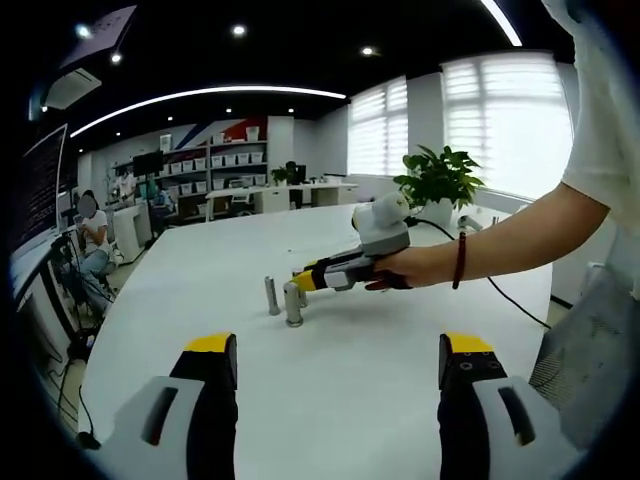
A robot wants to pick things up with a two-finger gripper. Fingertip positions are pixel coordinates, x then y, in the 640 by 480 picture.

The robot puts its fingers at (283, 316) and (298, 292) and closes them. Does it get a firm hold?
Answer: Yes

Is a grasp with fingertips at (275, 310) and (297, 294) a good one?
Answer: Yes

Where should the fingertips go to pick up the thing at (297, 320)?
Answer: [[273, 300], [310, 308]]

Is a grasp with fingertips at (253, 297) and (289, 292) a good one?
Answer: Yes

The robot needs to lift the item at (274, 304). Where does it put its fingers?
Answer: [[257, 297], [285, 293]]

